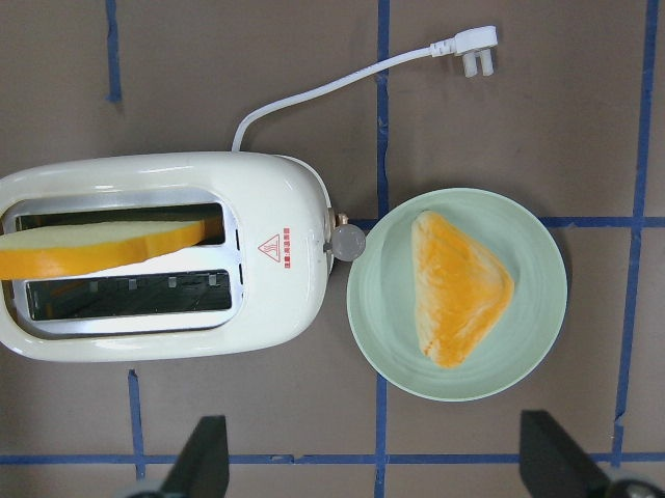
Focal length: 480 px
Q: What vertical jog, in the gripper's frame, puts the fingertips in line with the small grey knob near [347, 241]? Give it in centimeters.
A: 4.6 up
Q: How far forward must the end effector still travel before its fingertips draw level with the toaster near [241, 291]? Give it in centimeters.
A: 14.1
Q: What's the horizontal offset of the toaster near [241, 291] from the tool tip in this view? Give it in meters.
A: 0.070 left
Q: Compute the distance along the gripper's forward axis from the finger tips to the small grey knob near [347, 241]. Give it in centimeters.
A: 15.5
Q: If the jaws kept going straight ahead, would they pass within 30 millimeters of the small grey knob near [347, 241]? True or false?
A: False.
